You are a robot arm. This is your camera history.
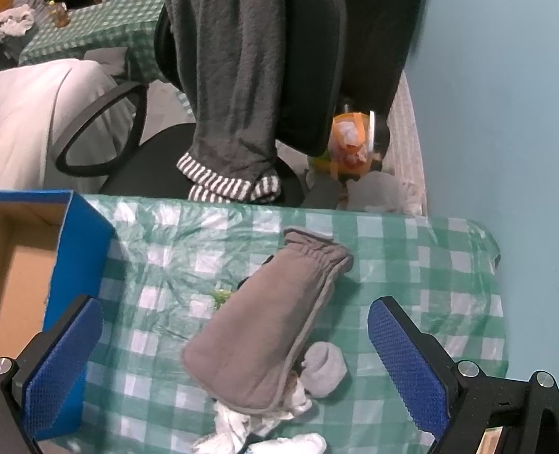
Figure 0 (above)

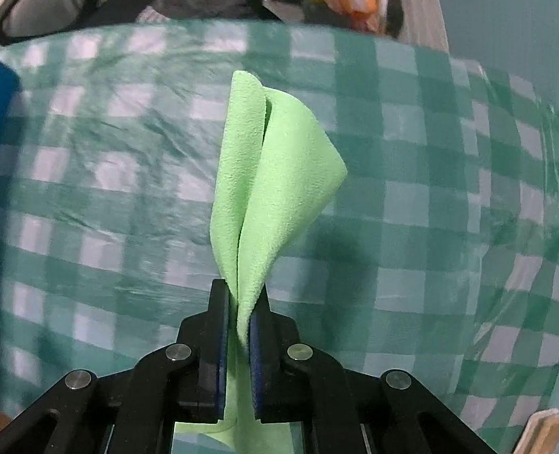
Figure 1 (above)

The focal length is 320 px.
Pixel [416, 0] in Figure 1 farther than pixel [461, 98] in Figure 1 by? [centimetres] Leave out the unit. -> 47.7
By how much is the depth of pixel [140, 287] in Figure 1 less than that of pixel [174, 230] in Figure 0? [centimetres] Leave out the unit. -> 21.9
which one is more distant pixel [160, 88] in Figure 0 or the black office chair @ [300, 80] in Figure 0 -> pixel [160, 88] in Figure 0
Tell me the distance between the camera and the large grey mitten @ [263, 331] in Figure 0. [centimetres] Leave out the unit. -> 30.4
